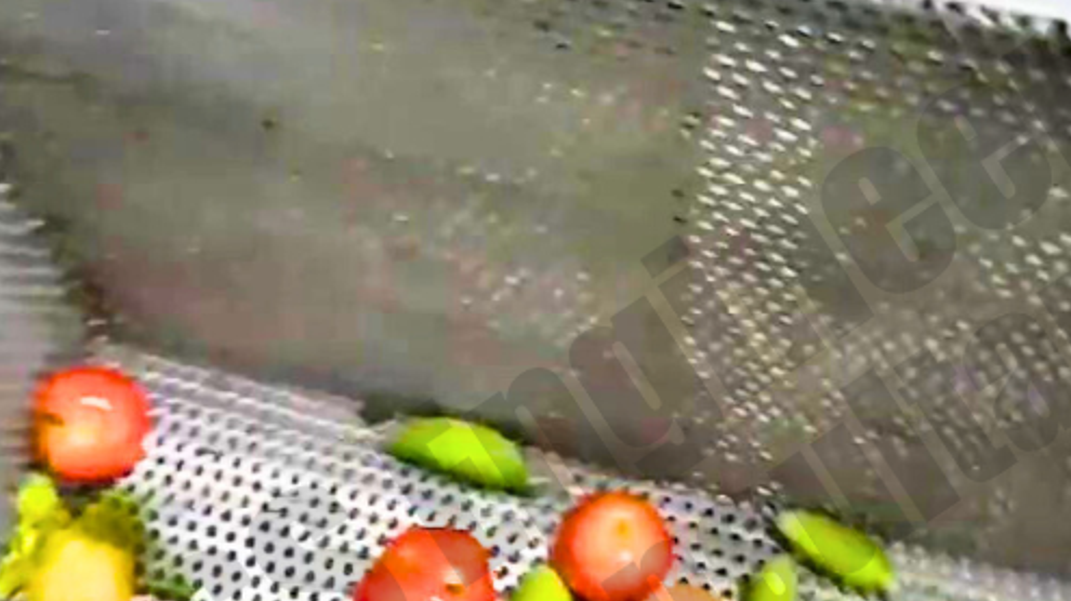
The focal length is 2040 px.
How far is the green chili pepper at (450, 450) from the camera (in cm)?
102.4
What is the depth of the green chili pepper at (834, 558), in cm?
100.6
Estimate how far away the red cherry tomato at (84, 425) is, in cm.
103.2
